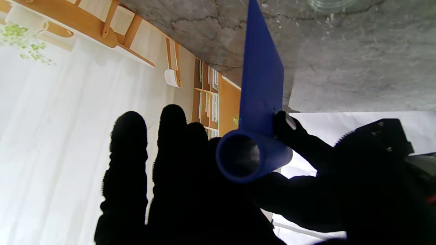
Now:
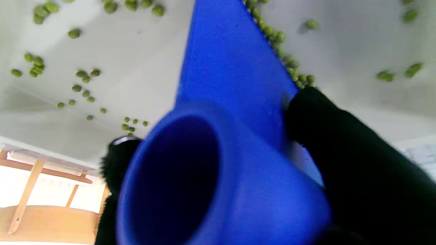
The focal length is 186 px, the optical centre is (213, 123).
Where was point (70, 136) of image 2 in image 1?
out of view
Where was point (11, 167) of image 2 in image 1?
out of view
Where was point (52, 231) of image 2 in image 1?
[64, 15]
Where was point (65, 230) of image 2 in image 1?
[74, 20]
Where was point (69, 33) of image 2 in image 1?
out of view
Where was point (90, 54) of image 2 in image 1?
out of view
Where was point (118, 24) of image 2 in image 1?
out of view
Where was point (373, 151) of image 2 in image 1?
on the gripper
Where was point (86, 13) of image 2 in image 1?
out of view
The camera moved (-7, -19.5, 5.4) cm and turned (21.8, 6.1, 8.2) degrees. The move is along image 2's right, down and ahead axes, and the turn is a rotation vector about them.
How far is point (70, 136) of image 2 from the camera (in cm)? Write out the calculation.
Match in image 1: out of view, so can't triangulate
Depth: about 18.4 cm
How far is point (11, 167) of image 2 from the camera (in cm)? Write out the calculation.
Match in image 1: out of view, so can't triangulate
Depth: about 29.9 cm
